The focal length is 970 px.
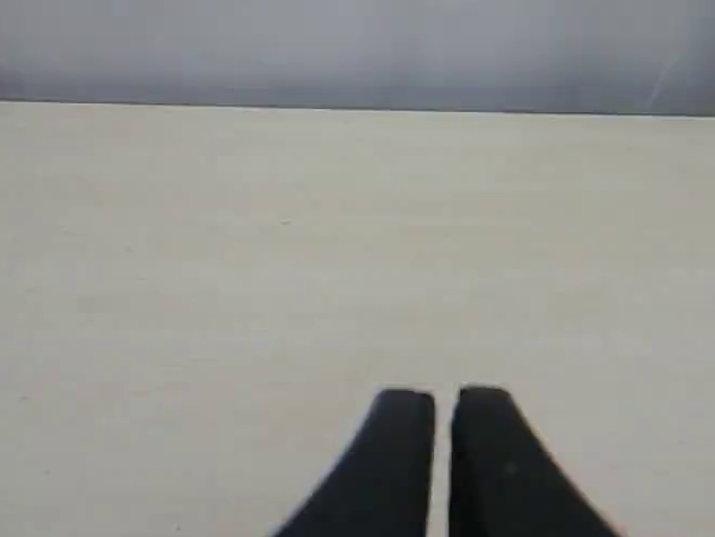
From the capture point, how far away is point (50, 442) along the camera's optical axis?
0.395 m

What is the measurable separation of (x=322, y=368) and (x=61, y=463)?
11.5 centimetres

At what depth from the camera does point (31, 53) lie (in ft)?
2.306

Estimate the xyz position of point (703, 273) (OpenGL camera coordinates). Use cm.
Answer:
(18.6, -0.3, -51.2)

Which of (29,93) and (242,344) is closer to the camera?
(242,344)

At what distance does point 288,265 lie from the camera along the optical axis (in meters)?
0.511

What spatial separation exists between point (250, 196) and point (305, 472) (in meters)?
0.232

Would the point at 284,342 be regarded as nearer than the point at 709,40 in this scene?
Yes

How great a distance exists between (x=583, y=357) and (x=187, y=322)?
0.186 metres

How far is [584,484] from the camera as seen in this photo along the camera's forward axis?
377 millimetres

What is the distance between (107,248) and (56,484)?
6.78 inches

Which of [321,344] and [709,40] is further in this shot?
[709,40]

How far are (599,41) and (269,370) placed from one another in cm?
39.7

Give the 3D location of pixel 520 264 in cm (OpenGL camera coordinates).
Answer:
(8.8, 0.2, -51.7)

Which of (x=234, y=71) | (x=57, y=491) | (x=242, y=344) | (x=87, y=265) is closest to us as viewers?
(x=57, y=491)

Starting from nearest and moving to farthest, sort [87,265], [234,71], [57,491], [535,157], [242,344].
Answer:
[57,491]
[242,344]
[87,265]
[535,157]
[234,71]

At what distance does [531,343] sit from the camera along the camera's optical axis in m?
0.456

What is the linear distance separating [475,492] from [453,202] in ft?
1.613

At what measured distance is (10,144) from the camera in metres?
0.628

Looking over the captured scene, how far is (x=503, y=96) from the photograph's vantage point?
2.363 feet

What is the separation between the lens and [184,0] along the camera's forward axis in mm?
680

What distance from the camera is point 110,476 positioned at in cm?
38.0

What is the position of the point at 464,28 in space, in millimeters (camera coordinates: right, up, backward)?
(76, 172, -691)
